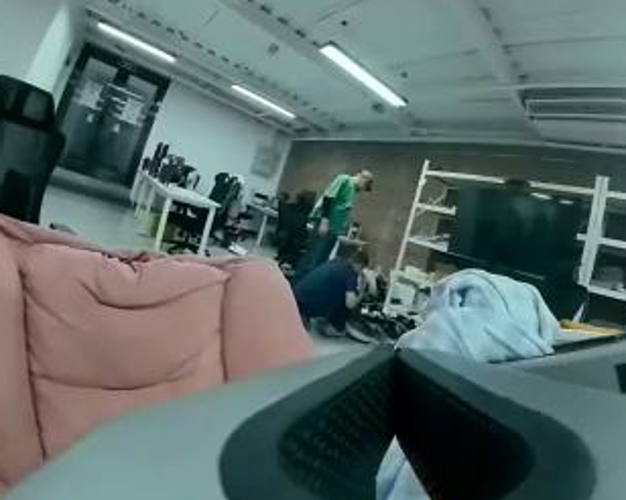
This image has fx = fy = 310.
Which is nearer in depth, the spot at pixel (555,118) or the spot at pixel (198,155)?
spot at pixel (555,118)
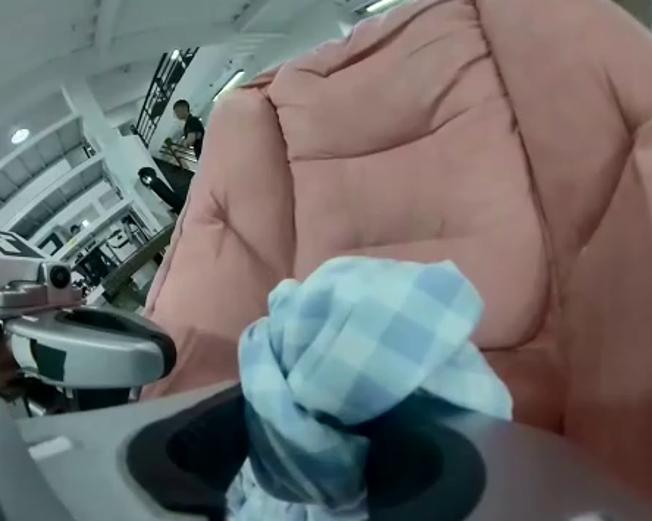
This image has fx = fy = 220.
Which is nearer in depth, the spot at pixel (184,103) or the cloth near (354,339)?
cloth near (354,339)
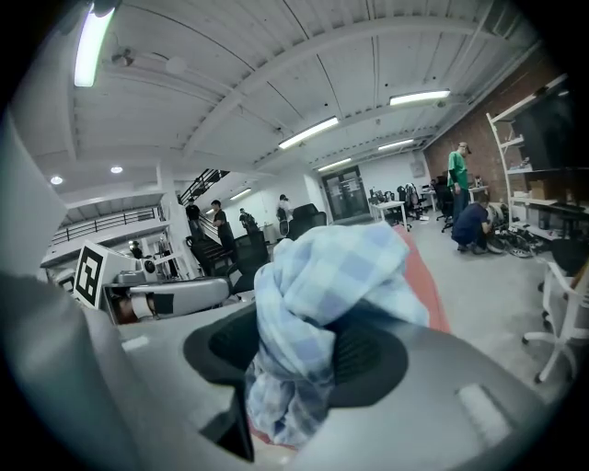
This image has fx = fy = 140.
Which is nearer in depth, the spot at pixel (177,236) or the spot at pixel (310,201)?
spot at pixel (177,236)
